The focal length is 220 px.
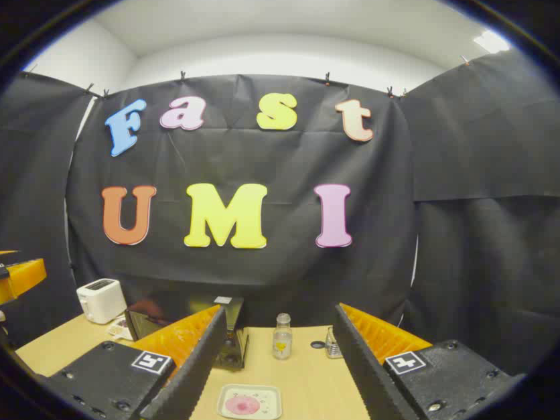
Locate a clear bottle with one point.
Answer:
[283,336]

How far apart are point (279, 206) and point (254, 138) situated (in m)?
0.388

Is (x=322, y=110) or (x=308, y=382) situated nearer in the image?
(x=308, y=382)

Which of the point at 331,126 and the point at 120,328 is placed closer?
the point at 120,328

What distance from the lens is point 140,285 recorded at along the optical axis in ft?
2.437

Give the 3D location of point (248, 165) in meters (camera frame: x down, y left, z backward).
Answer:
(-0.226, 0.138, -0.936)

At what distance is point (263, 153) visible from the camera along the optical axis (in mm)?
951

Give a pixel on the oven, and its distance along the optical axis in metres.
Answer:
(233, 316), 0.512 metres

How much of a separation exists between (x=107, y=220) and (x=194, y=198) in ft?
1.488

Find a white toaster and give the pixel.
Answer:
(100, 299)

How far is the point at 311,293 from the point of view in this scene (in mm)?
864

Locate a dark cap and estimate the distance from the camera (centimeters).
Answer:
(317, 345), 60.5 centimeters

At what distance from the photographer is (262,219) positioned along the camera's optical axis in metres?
0.908

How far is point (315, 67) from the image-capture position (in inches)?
43.13

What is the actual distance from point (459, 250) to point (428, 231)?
21.9 centimetres

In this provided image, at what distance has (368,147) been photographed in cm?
99.3

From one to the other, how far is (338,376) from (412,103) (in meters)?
1.496

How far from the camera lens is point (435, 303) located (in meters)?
0.693

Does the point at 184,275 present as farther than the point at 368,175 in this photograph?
No

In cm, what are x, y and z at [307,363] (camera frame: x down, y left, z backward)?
(53.7, -9.1, -50.1)

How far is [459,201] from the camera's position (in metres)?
0.663
